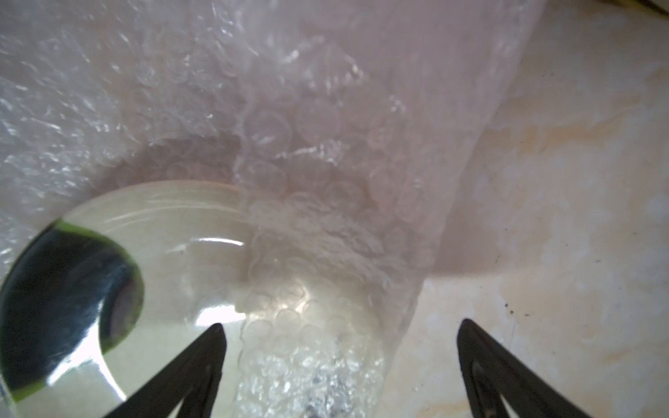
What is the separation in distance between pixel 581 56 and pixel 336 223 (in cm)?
13.7

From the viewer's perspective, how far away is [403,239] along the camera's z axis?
117 mm

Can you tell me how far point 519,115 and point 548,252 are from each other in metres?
0.07

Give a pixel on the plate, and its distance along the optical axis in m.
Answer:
(162, 224), 0.103 m

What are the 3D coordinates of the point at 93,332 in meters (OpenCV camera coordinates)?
(-0.113, 0.055, 0.108)

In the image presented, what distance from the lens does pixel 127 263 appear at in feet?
0.34

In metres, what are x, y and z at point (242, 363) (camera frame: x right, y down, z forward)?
(-0.048, 0.076, 0.120)

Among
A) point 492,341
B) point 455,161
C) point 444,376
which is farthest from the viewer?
point 444,376

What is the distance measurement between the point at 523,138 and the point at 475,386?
0.10 meters

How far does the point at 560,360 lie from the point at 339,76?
0.20 m

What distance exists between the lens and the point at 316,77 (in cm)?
9.9

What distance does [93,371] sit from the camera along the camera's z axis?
0.11 metres

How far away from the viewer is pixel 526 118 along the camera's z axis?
0.11 metres

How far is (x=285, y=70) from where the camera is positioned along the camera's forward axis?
9.7 cm

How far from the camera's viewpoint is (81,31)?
87 millimetres

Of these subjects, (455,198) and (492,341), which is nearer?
(492,341)

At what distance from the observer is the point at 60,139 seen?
0.304 ft

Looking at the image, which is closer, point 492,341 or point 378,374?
point 492,341
